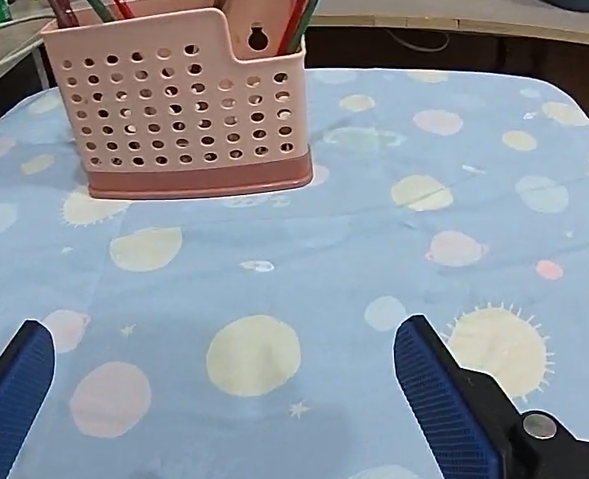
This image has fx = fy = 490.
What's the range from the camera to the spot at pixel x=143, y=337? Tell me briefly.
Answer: The spot at pixel x=143, y=337 is at a depth of 27.8 cm.
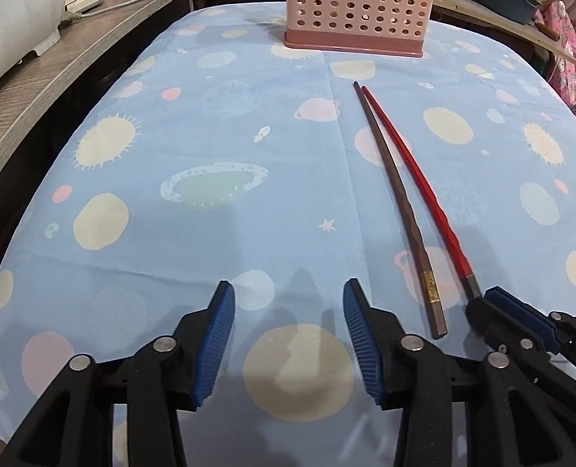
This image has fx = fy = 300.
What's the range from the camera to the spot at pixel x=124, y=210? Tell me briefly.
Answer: The spot at pixel x=124, y=210 is at a depth of 18.6 cm.
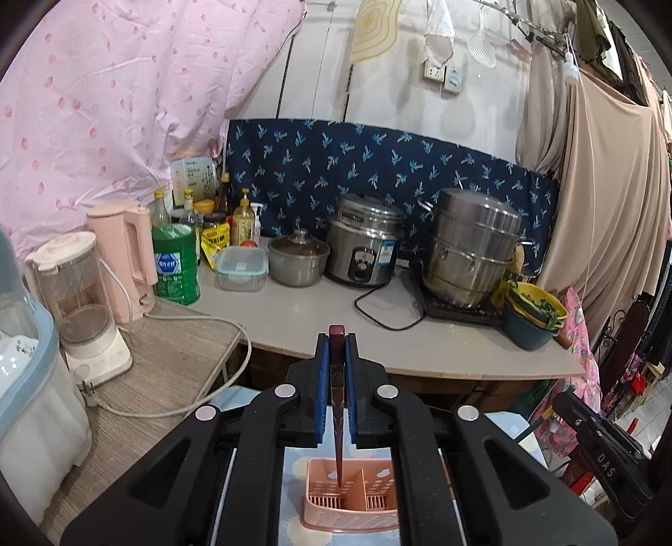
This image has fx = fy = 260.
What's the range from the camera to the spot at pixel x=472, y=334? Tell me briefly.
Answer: The spot at pixel x=472, y=334 is at a depth of 67.0 cm.
